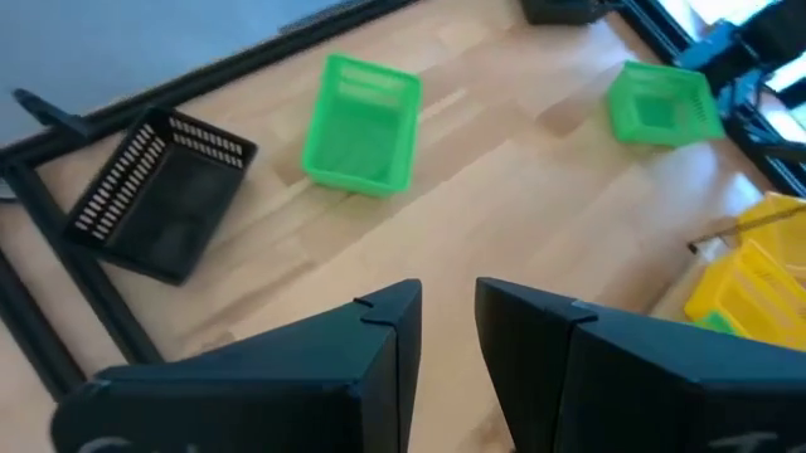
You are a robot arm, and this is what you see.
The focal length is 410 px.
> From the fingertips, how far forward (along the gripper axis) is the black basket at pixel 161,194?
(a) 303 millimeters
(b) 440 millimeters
a
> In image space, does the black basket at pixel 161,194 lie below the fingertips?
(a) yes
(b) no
b
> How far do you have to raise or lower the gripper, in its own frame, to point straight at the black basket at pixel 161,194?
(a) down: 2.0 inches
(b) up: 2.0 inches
a
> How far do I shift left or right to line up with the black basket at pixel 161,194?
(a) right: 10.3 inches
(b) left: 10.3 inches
b
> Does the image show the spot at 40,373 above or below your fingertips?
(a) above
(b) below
b
